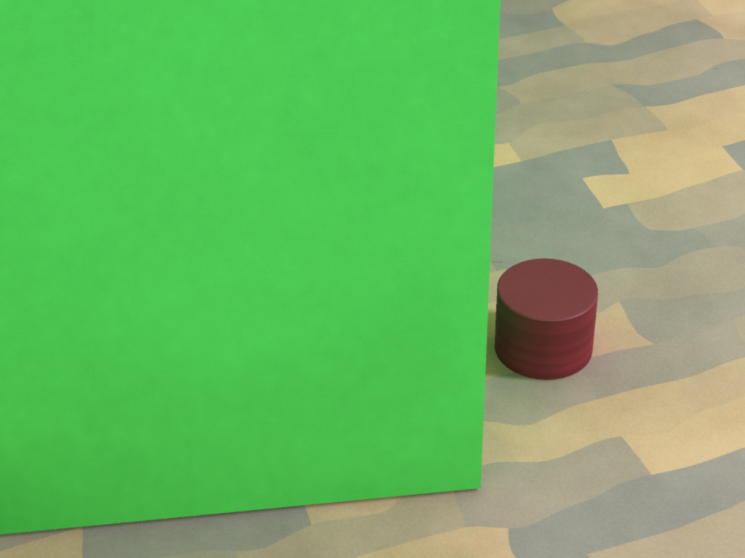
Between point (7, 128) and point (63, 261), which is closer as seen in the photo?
point (7, 128)

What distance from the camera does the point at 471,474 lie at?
44.9cm

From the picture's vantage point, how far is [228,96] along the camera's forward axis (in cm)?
35.9

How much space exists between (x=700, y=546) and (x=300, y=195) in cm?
16.0

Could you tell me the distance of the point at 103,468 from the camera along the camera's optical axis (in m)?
0.430

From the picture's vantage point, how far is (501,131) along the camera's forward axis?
61.1 centimetres

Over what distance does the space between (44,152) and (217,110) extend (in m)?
0.043

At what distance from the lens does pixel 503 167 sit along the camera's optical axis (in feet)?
1.937

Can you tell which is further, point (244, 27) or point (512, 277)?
point (512, 277)

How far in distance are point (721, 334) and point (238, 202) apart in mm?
204

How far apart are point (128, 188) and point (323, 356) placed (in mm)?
76

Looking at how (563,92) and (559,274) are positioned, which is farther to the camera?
(563,92)

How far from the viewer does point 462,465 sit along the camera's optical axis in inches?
17.57

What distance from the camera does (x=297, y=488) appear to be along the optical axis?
0.444 metres

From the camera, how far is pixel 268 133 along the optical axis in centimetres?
36.7

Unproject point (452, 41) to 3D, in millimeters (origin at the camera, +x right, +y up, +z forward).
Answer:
(19, 57, 357)

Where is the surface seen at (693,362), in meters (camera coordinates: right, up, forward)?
(0.107, -0.028, 0.498)
